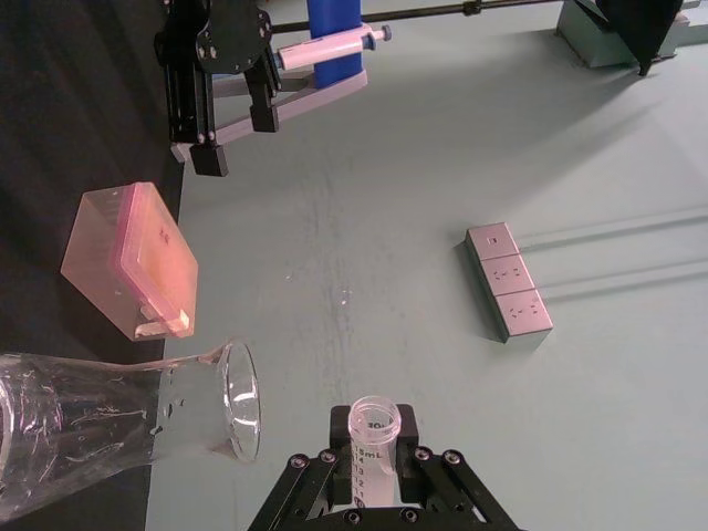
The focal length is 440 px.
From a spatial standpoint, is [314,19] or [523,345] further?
[523,345]

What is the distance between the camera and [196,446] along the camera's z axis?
0.453 ft

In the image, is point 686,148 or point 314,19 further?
point 686,148

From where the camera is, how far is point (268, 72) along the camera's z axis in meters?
0.295

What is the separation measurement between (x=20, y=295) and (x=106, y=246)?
0.201 feet

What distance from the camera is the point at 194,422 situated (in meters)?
0.135

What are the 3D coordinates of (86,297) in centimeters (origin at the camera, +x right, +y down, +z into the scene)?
(-20.3, 2.3, 33.1)

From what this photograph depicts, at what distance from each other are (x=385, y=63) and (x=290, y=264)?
789 millimetres

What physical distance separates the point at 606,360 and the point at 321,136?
33.18 inches

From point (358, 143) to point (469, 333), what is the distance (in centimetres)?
58.7

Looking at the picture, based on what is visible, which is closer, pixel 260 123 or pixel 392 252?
pixel 260 123

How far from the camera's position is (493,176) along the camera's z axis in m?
1.063

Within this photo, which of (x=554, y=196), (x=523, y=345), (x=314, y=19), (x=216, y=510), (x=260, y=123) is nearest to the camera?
(x=260, y=123)

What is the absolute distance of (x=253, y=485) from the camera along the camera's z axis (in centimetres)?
70.1

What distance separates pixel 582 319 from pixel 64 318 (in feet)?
2.775

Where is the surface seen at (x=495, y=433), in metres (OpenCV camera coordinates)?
(0.240, 0.280, 0.728)

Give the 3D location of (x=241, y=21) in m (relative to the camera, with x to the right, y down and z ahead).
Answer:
(-0.064, -0.142, 0.250)

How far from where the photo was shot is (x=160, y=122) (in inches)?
21.08

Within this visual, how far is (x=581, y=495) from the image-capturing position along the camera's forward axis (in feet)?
2.199

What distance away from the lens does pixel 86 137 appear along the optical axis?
1.187 ft

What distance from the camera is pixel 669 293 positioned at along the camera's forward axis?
0.865 m

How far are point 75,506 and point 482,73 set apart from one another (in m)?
1.384

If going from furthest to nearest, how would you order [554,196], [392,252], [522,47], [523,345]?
[522,47] > [554,196] > [392,252] > [523,345]
